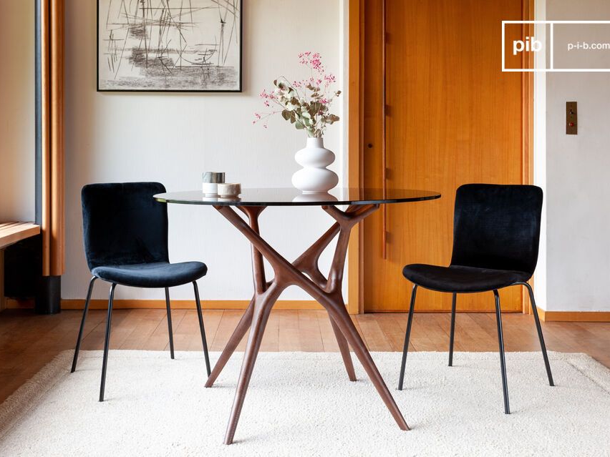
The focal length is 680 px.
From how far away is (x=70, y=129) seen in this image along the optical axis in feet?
13.8

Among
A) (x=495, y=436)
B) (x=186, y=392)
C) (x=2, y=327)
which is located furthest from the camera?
(x=2, y=327)

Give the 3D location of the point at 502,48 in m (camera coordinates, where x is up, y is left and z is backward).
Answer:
(1.12, -1.23, -4.21)

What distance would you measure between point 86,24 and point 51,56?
0.34 meters

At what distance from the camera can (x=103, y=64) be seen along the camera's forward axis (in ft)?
13.6

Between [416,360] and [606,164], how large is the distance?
1838 mm

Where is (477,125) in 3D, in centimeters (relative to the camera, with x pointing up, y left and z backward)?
(64, -108, -423)

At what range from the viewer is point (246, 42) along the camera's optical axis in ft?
13.8

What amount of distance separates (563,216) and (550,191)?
17 centimetres

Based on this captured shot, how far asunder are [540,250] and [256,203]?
2490mm

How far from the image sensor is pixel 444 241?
4.26 meters

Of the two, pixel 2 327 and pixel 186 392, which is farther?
pixel 2 327

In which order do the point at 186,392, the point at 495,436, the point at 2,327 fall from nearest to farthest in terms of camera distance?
the point at 495,436 < the point at 186,392 < the point at 2,327

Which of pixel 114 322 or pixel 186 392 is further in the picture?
pixel 114 322

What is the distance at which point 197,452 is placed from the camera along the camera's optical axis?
6.96 ft

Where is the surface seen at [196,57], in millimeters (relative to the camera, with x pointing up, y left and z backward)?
(1058, 671, -4178)

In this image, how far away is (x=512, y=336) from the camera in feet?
12.0

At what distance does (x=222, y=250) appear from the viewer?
4.30m

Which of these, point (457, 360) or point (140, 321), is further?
point (140, 321)

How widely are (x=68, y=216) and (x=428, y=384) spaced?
8.42ft

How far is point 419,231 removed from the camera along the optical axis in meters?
4.27

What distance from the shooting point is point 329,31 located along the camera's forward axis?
423cm

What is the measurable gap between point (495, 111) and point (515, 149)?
0.27 metres
